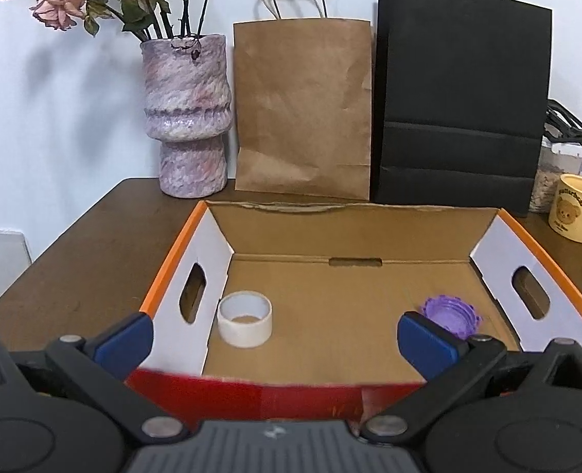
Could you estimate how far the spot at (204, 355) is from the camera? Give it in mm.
It's roughly 292 mm from the lens.

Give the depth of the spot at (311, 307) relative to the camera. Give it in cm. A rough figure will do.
Its depth is about 36 cm.

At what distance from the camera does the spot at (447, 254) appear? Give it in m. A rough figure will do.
The camera is 0.42 m from the spot at (447, 254).

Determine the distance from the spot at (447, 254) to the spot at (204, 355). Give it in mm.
About 290 mm apart.

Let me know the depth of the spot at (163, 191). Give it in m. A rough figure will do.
The camera is 0.59 m from the spot at (163, 191).

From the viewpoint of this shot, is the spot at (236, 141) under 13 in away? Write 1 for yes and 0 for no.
0

